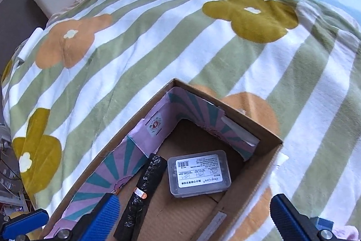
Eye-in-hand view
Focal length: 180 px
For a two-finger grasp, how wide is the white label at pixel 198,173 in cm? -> 4.0
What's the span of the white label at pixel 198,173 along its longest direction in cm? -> 6.2
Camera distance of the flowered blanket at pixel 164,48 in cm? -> 36.0
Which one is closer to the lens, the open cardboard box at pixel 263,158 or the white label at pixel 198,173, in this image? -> open cardboard box
